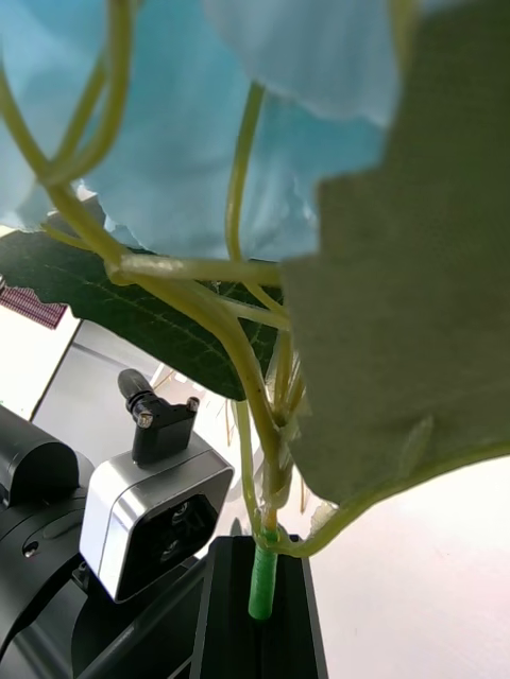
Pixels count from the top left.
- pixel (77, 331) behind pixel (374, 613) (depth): 66.2 inches.
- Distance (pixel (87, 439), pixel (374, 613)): 90.8 inches.
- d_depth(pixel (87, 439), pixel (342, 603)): 78.6 inches.
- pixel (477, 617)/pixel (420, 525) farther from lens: Pixel (420, 525).
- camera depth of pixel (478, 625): 12.9 inches.
